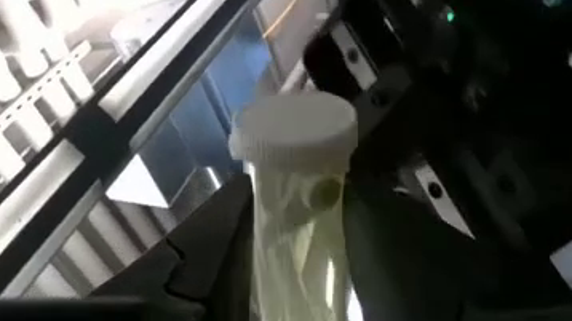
Input: What is the distance between the camera and the white cap?
Options: 97mm | 177mm | 53mm | 29mm
Output: 97mm
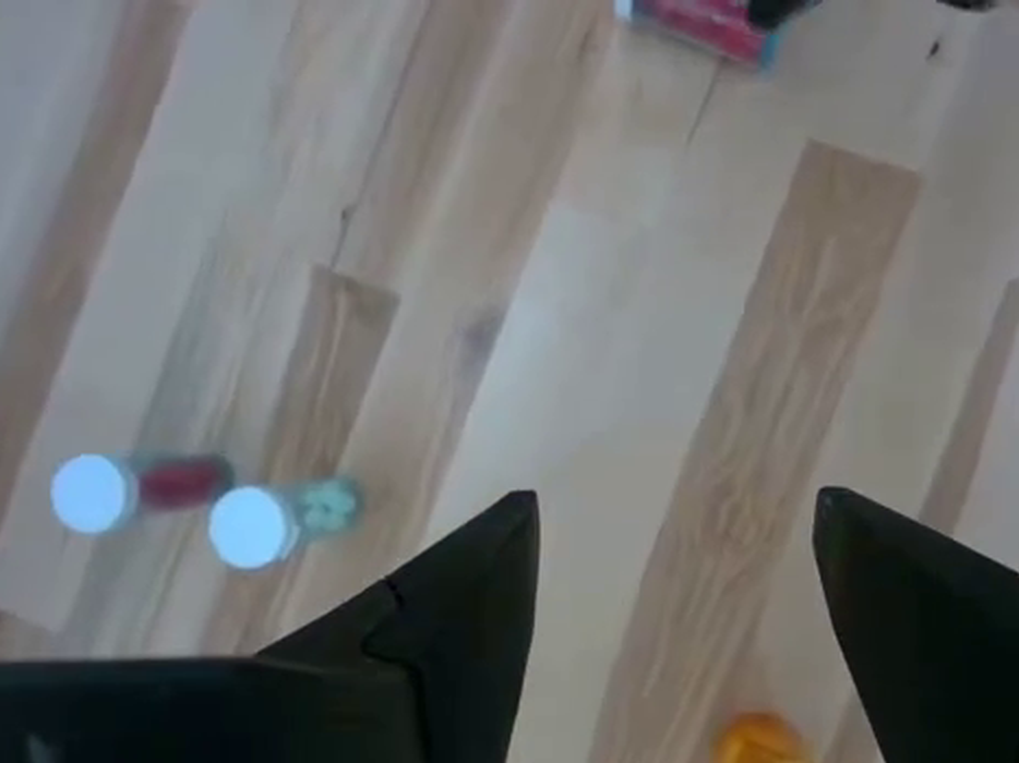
Input: What is the distance between the camera and the white cap at (252, 530)?
Options: 226mm | 381mm | 134mm
Output: 226mm
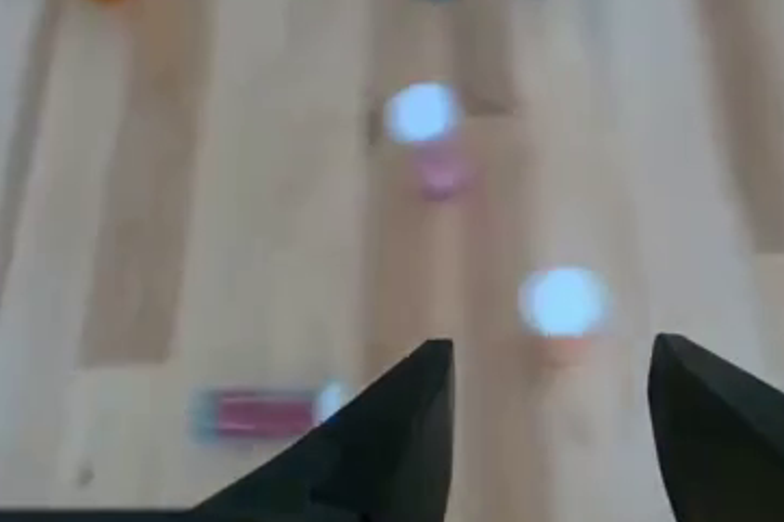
Input: What is the distance between the camera and the white cap at (423, 107)?
Options: 40mm | 286mm | 148mm | 77mm
Output: 286mm
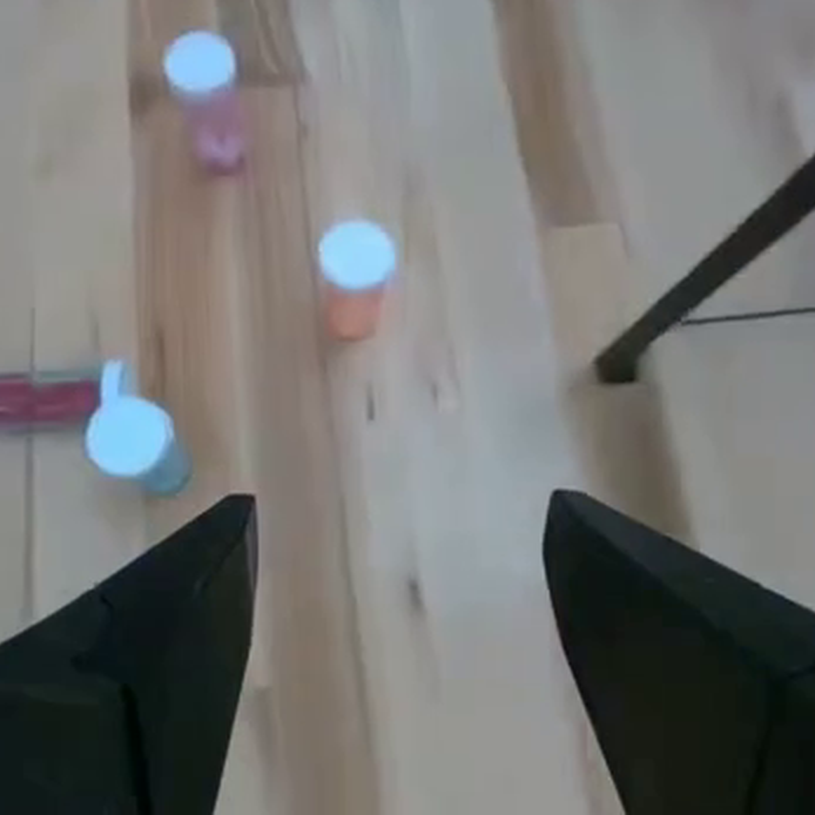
Input: What is the distance between the camera and the small white-capped medicine bottle at (132, 447)?
Options: 114mm | 245mm
Output: 245mm
